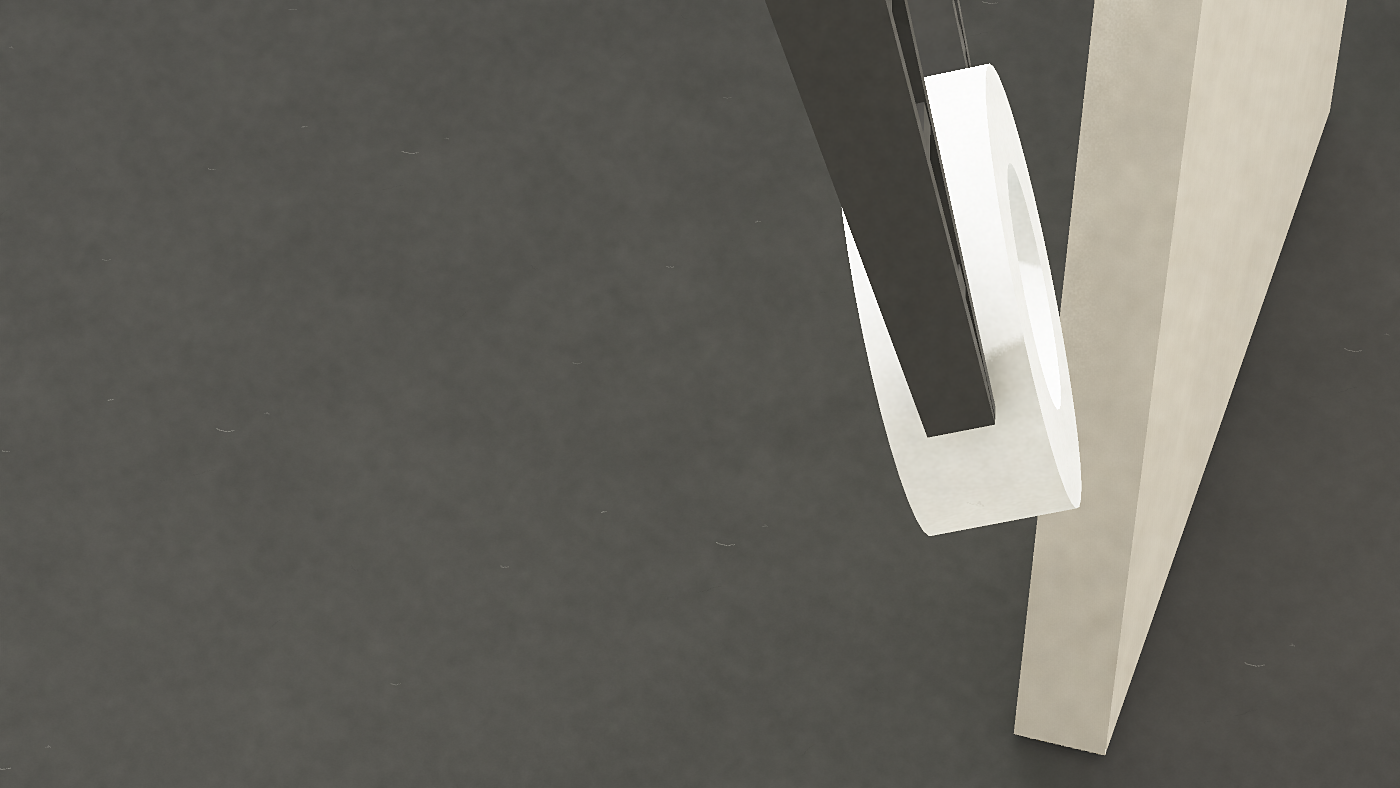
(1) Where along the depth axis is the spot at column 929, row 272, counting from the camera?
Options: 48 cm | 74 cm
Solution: 48 cm
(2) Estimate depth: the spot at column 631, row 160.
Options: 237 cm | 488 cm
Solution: 237 cm
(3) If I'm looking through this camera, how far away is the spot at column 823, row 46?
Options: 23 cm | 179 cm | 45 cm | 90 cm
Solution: 45 cm
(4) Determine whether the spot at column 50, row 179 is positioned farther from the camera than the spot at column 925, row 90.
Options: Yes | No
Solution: Yes
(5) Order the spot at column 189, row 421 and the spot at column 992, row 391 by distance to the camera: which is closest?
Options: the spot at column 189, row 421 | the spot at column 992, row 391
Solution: the spot at column 992, row 391
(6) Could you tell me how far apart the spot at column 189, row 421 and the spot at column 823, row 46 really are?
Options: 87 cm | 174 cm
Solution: 174 cm
